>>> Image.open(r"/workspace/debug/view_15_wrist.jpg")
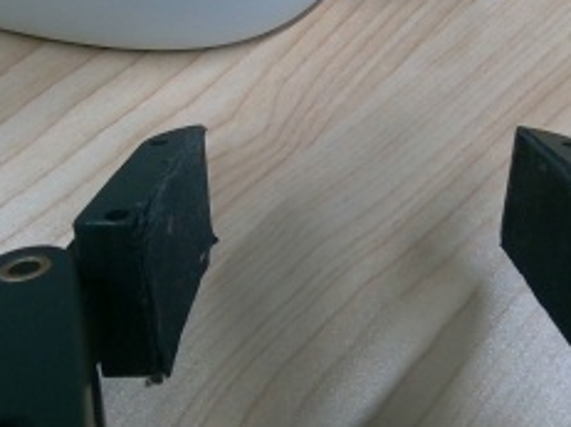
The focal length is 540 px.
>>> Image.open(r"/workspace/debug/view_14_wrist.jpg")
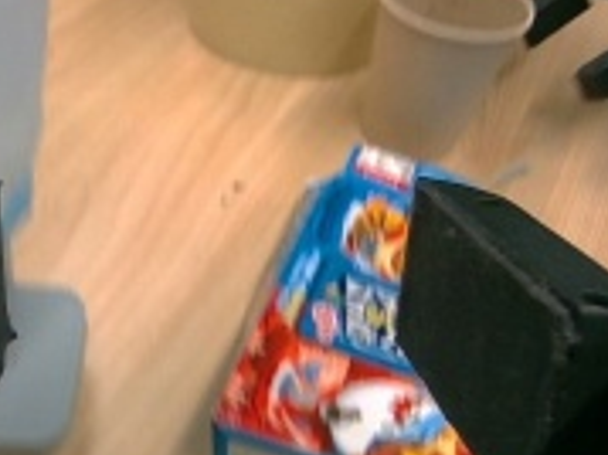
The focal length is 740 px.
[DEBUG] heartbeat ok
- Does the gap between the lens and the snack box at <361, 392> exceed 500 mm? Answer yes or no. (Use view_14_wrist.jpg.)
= no
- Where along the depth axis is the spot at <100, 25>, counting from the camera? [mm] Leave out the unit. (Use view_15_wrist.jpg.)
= 127
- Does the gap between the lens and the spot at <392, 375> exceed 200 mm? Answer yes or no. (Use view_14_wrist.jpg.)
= yes
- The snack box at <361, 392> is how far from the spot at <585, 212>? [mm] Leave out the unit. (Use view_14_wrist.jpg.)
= 206
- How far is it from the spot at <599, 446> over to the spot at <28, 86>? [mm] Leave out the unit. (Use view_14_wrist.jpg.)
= 126
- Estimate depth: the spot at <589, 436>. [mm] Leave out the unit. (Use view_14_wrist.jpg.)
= 87
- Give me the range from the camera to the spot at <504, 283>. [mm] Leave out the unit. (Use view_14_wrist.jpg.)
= 93
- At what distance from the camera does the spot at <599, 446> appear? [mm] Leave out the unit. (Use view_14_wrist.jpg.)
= 88
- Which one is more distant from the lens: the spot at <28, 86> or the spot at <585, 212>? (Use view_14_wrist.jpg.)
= spot at <585, 212>
